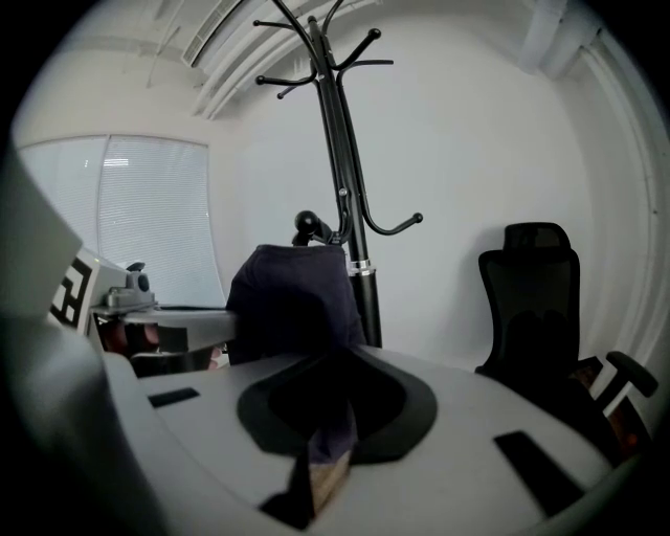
Need to know how much deeper point <392, 245> is than point <357, 206>.
=> around 0.602 m
From the camera, how far is point <354, 260>?
=> around 0.261 m
How far does point <238, 202> lie from the point of view of this shot?
=> around 1.362 m
Using depth, how far is point <203, 223> from point <432, 150>?
=> around 1.940 m
Which of the two, point <454, 154> or point <203, 223>, is further from the camera?
=> point <203, 223>
Tell me how far into the scene point <432, 150> sits, measured from the camera.
=> around 0.621 m
